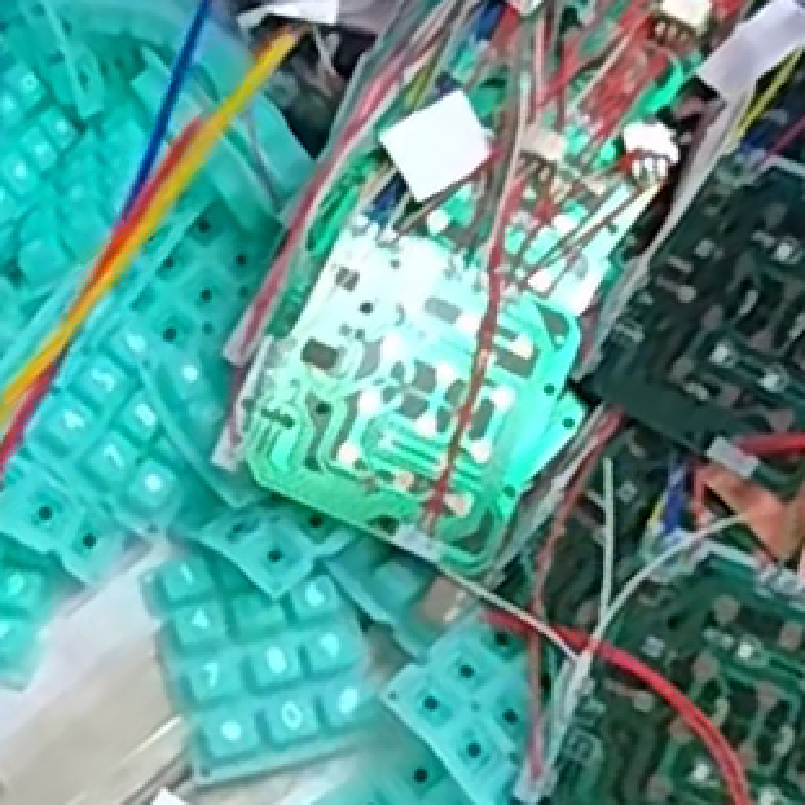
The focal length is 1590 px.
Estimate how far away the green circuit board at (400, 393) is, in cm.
39.9
